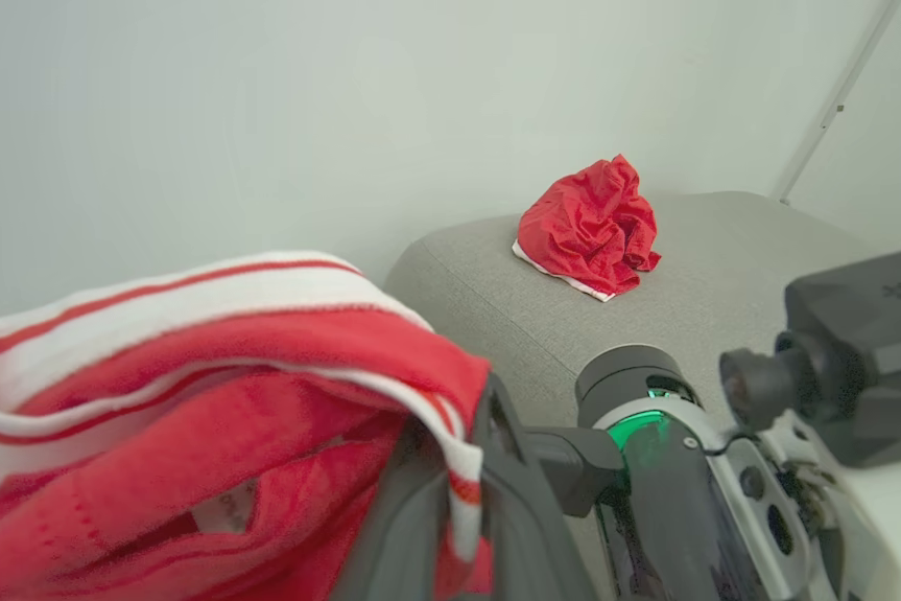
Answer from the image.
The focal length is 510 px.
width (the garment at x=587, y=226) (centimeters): 14.3
